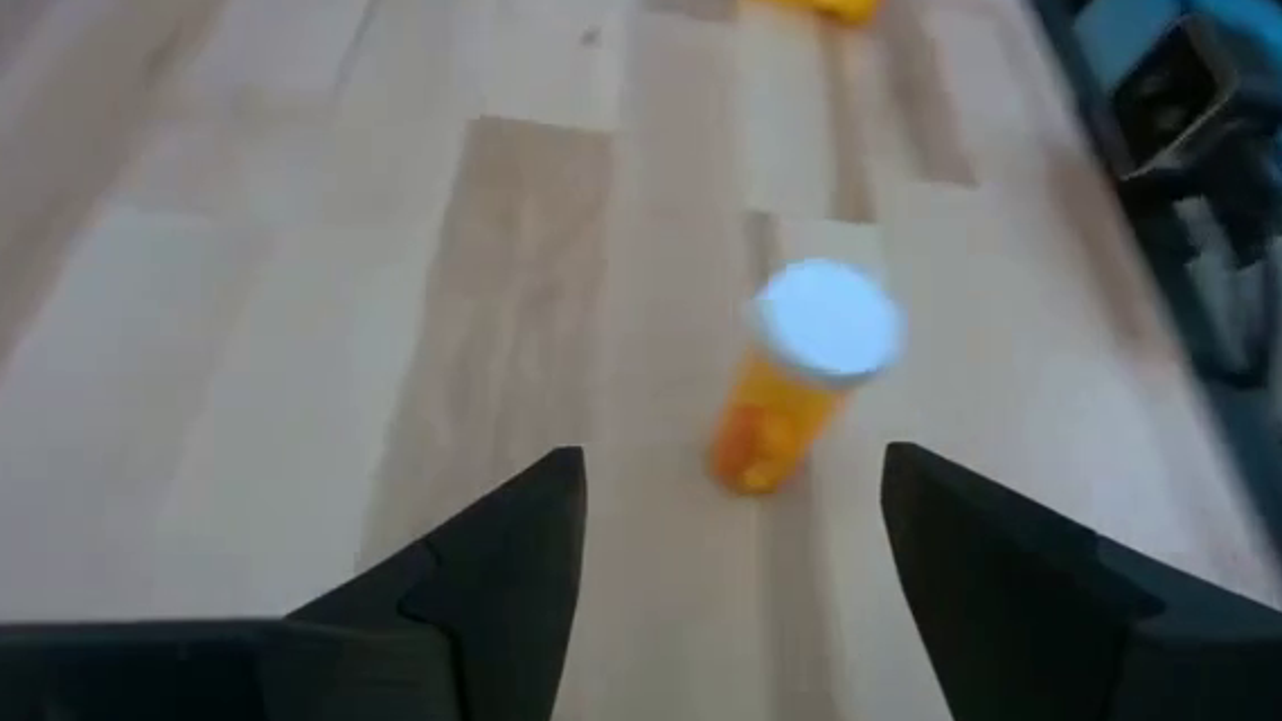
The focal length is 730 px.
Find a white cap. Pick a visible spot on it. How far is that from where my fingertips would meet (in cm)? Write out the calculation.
Where the fingertips would meet: pixel (735, 479), depth ≈ 11.0 cm
White cap: pixel (828, 318), depth ≈ 13.5 cm
Ahead = object depth − fingertip depth = 13.5 − 11.0 = 2.5 cm
Right of the fingertips ≈ 1.9 cm
Down from the fingertips ≈ -2.5 cm
Distance = √(ahead² + right² + down²) = √(2.5² + 1.9² + (-2.5)²) = 4.0 cm
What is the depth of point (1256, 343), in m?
0.229
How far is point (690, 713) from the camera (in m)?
0.151
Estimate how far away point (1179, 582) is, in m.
0.064
